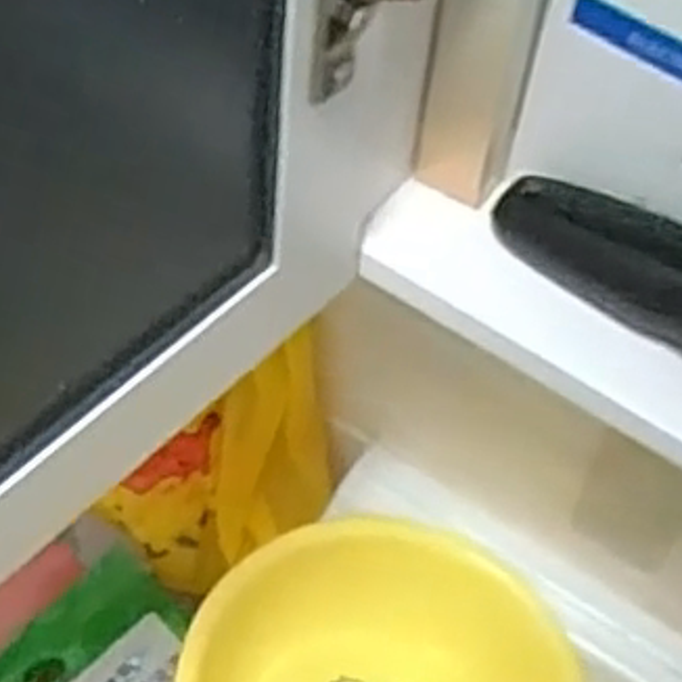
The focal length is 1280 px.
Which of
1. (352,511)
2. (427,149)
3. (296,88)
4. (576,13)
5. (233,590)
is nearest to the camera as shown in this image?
(296,88)

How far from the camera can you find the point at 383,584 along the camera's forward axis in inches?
30.91

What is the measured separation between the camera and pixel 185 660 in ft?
2.250

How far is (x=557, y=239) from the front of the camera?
0.505m

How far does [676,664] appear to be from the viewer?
0.737 metres

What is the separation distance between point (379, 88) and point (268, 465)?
0.389 meters

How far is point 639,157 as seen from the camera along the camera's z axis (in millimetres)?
500

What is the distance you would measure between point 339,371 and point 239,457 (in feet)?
0.271

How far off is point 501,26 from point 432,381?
33.1 centimetres

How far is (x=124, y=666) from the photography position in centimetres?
84.8

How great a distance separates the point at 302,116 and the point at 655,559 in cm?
41.1

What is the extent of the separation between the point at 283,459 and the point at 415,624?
13.4 cm

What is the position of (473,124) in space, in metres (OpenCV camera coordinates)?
(0.052, -0.084, 0.510)

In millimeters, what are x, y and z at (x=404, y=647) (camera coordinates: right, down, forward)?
(39, 189, 777)

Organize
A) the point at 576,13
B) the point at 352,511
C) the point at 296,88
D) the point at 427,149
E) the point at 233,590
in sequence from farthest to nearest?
the point at 352,511, the point at 233,590, the point at 427,149, the point at 576,13, the point at 296,88

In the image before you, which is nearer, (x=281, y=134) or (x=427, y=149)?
(x=281, y=134)

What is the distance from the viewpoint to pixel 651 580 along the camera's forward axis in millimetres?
727

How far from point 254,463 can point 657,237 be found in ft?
1.249

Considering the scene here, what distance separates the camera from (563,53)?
19.41 inches

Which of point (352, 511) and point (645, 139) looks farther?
point (352, 511)

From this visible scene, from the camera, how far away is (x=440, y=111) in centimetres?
51.3

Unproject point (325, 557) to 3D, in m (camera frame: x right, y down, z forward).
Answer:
(-0.010, 0.133, 0.780)

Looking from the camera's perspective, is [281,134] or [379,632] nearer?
[281,134]
